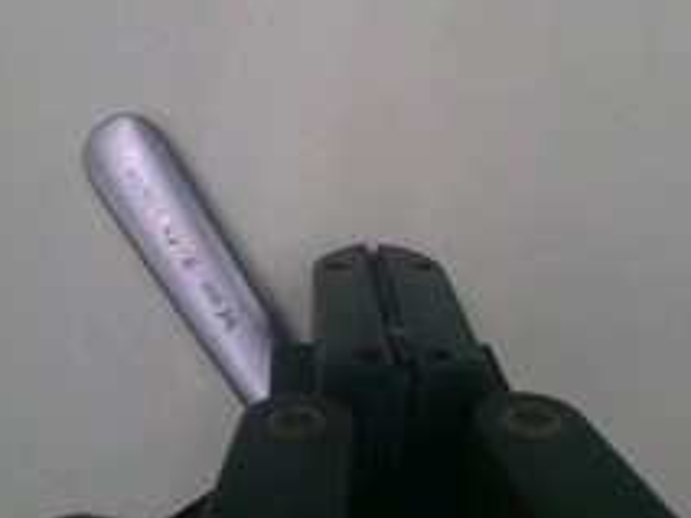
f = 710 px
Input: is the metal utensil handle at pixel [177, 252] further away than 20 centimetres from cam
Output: no
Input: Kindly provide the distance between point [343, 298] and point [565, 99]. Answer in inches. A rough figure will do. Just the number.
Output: 2
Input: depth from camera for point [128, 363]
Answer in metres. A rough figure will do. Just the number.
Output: 0.11
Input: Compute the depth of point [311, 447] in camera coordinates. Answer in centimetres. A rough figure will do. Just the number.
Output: 7
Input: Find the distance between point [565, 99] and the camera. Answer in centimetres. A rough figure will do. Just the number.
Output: 11
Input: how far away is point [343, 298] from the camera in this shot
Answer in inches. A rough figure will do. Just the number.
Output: 3
